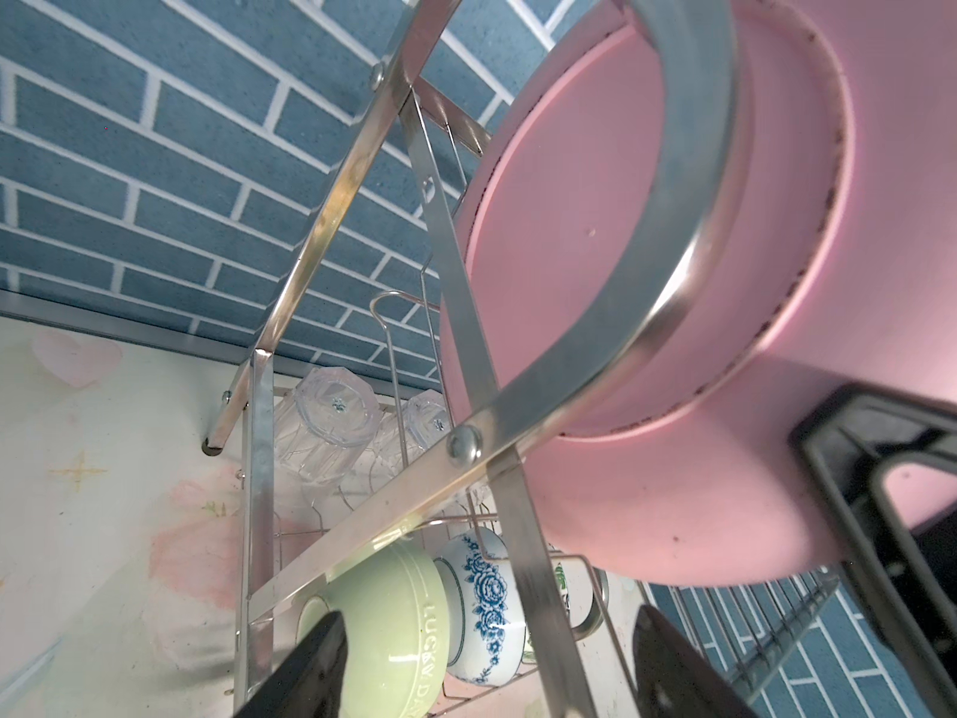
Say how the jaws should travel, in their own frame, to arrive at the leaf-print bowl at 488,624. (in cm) 0.3 centimetres to the right, 19.4 centimetres down, 13.8 centimetres forward.
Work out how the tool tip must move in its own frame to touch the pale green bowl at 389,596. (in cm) 6.0 centimetres to the left, 13.5 centimetres down, 11.5 centimetres forward.
